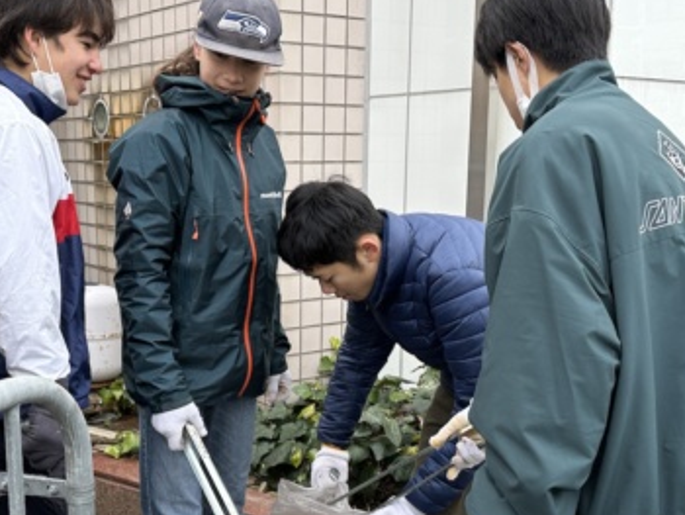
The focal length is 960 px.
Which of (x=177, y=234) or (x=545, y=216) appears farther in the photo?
(x=177, y=234)

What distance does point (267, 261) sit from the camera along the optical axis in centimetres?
280

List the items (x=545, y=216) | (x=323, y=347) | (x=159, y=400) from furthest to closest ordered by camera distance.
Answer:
(x=323, y=347) → (x=159, y=400) → (x=545, y=216)

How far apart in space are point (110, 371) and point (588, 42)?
3705 millimetres

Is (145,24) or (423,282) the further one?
(145,24)

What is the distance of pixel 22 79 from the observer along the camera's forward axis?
2379mm

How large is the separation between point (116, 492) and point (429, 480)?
6.14ft

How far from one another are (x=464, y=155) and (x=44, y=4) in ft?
9.16

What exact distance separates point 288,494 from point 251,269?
0.75 metres

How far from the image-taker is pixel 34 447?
209cm

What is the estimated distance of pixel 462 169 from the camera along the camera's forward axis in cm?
486

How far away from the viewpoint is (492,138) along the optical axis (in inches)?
188

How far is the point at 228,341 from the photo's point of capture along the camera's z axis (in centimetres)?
271

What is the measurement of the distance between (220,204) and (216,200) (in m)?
0.02

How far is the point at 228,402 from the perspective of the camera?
2859mm

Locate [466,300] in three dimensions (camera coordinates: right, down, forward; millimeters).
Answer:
(332, 119, 2636)

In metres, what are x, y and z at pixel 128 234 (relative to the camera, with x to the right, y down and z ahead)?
(-0.57, -0.06, 2.56)

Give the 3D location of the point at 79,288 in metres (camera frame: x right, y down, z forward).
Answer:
(-0.67, 0.08, 2.40)

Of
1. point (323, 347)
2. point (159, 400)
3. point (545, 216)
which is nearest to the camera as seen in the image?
point (545, 216)

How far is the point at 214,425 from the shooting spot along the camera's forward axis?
2869 millimetres

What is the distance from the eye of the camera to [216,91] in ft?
8.78

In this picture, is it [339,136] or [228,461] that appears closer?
[228,461]

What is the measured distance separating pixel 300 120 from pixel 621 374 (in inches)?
133
